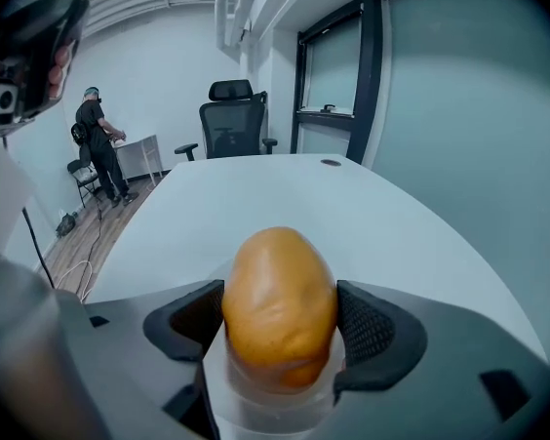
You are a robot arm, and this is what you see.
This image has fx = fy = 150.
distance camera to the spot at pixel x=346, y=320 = 0.07 m
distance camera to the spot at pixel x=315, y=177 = 0.38 m
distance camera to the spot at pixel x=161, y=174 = 2.16 m
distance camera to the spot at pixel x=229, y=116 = 1.01 m
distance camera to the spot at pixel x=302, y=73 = 1.06 m
